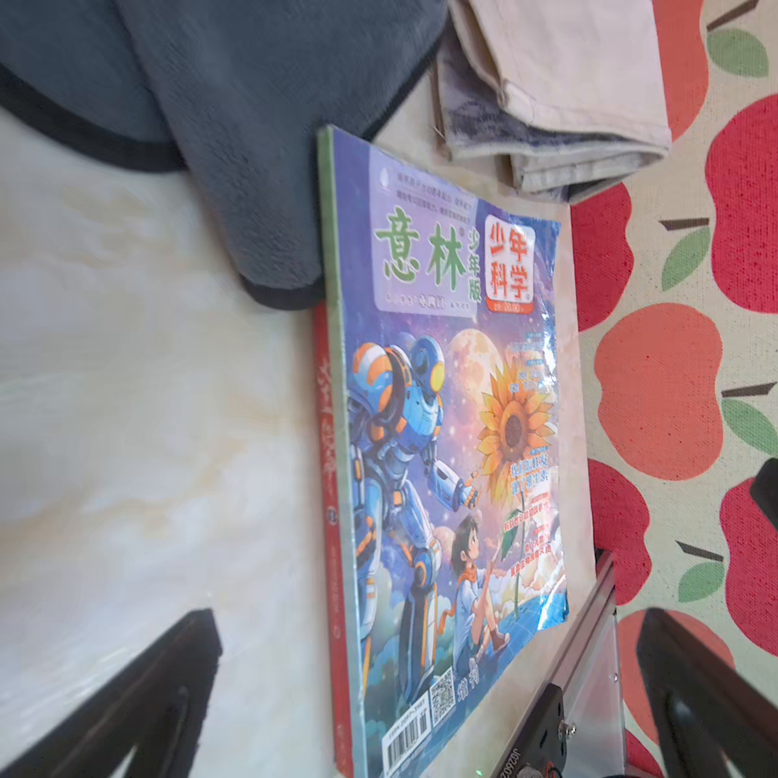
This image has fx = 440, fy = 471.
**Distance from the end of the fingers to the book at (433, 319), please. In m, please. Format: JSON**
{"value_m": 0.145}

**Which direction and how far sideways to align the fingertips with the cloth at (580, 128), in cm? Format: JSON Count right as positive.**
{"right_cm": 9.2}

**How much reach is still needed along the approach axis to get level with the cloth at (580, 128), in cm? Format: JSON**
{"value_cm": 23.4}

